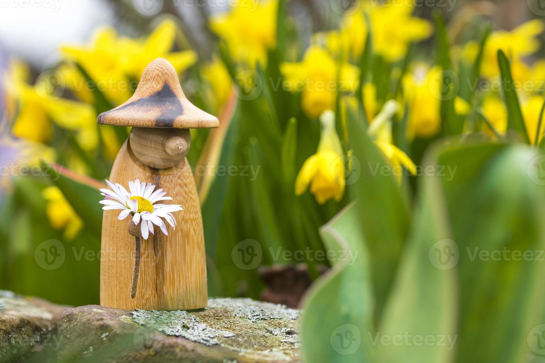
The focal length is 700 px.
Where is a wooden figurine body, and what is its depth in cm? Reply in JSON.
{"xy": [170, 173], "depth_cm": 20.3}
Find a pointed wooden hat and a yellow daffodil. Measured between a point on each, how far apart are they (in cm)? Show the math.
Pointed wooden hat: pixel (159, 104), depth ≈ 19.8 cm
Yellow daffodil: pixel (120, 61), depth ≈ 31.4 cm
Offset across the image ≈ 4.8 cm
Depth offset = 31.4 - 19.8 = 11.6 cm
Distance = √(offset across the image² + depth offset²) = √(4.8² + 11.6²) = 12.6 cm
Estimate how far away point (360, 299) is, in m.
0.164
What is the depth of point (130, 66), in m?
0.310
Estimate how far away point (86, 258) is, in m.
0.304
